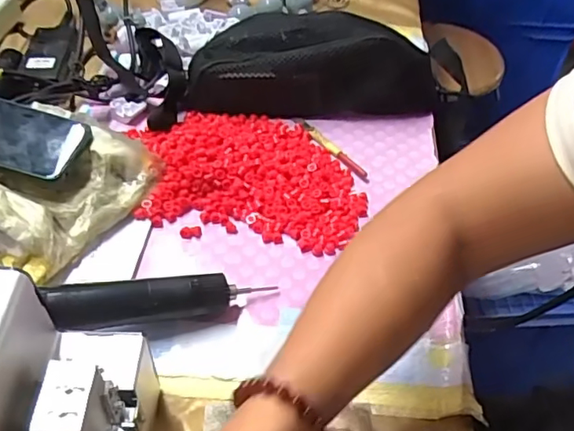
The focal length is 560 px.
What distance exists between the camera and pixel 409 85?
630mm

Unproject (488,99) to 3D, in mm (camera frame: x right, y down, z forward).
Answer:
(465, -264, 1323)

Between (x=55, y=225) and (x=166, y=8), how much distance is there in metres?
0.502

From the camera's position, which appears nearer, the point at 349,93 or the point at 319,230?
the point at 319,230

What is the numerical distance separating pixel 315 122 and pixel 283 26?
0.388ft

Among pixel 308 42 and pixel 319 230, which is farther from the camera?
pixel 308 42

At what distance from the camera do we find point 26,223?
0.468 metres

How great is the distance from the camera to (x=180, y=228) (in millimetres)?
530

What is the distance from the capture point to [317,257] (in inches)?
19.85

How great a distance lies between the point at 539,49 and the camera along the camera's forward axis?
67.40 inches

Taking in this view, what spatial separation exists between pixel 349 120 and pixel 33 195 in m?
0.346

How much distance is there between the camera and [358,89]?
0.634m

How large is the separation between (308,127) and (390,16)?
0.323 m

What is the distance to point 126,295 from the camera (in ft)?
1.403

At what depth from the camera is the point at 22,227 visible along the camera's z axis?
470 mm

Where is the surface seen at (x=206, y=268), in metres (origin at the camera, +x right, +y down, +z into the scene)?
(-0.073, 0.048, 0.503)

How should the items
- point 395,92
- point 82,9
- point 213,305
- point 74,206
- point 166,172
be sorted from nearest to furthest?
point 213,305 → point 74,206 → point 166,172 → point 395,92 → point 82,9

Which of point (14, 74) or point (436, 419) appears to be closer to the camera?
point (436, 419)

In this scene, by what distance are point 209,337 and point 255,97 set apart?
0.297m

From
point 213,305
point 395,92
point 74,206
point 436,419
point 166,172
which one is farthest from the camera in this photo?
point 395,92

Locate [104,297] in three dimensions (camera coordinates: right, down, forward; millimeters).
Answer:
(-139, 63, 422)

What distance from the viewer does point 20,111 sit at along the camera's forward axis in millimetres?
555

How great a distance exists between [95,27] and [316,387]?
24.34 inches
